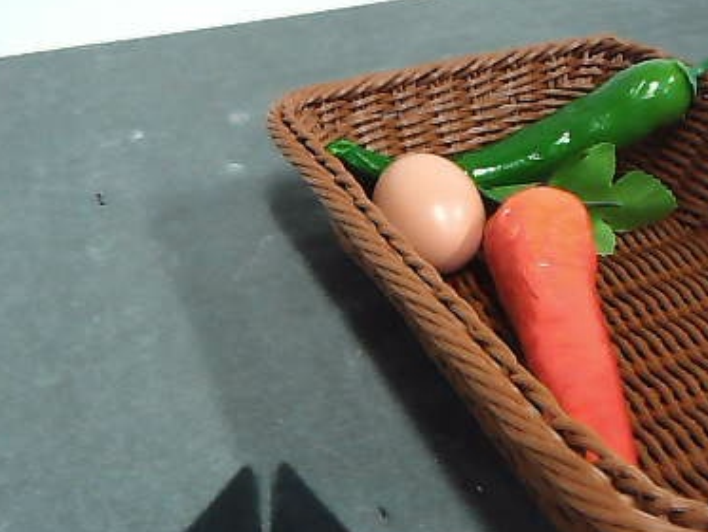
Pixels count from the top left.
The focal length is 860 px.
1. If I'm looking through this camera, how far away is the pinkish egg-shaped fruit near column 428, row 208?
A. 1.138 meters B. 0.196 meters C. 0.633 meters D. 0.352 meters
D
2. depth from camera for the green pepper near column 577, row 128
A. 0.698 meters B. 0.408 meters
B
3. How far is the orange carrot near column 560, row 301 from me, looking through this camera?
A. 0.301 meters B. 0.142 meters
A
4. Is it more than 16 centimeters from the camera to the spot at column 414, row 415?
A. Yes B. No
A
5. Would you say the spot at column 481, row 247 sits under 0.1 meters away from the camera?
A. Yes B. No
B
